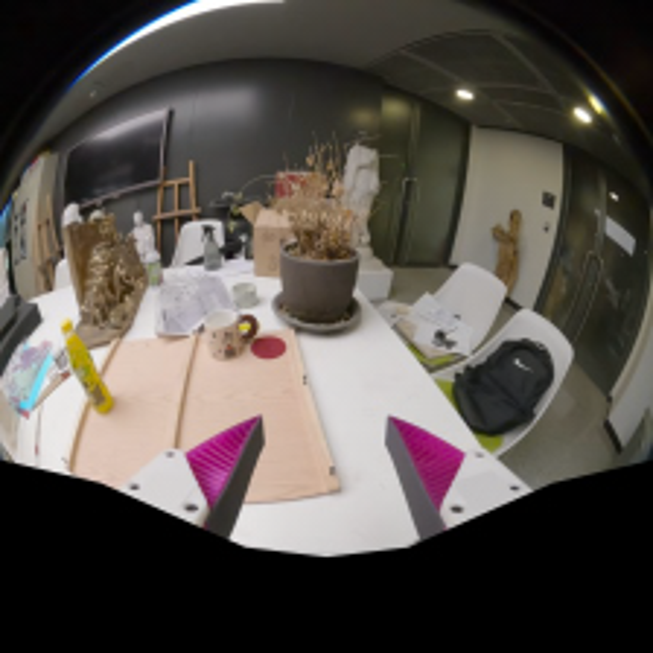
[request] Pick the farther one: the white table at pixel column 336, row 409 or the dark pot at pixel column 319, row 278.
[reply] The dark pot
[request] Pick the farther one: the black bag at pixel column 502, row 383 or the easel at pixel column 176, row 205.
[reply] The easel
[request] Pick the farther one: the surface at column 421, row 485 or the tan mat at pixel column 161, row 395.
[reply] The tan mat at pixel column 161, row 395
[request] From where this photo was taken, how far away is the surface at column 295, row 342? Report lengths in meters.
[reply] 0.640 m
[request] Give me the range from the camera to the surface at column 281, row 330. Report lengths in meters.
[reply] 0.703 m
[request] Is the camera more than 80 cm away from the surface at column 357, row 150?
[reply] Yep
